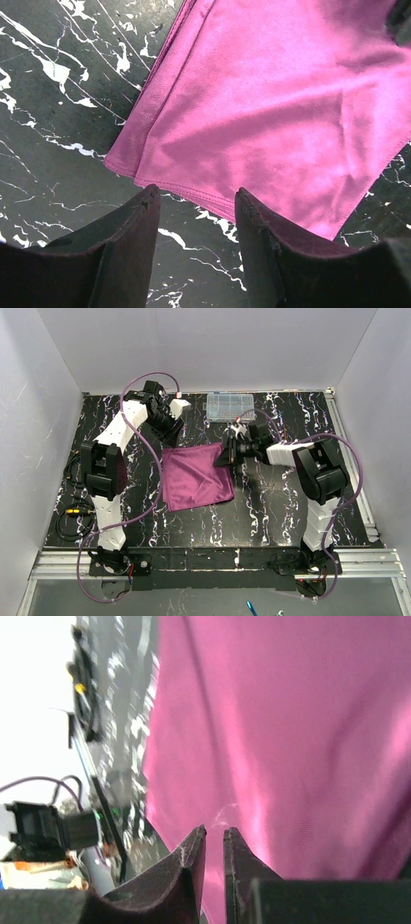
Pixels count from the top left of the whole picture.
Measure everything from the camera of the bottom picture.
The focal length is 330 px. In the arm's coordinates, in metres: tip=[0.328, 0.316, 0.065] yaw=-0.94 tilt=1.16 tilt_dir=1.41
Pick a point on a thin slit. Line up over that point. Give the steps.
Thin slit: pixel (222, 812)
Where the gripper would land: (285, 820)
Error right in the image ≈ -0.065 m
Error up in the image ≈ -0.007 m (measured in the arm's xy plane; from this camera angle, the point appears above the landing spot)
Image right, in the arm's axes = (cos(yaw), sin(yaw)) = (cos(-0.94), sin(-0.94)) = (0.590, -0.808)
Image up, in the arm's axes = (-sin(yaw), cos(yaw)) = (0.808, 0.590)
Move = error right × image right + error up × image up = -0.065 × (0.590, -0.808) + (-0.007) × (0.808, 0.590) = (-0.044, 0.048) m
Target = tip + move = (0.328, 0.316) + (-0.044, 0.048) = (0.284, 0.364) m
Length of the move = √((-0.044)² + 0.048²) = 0.065 m
Lined up before the move (within 0.02 m)? 0.065 ≥ 0.02, so no
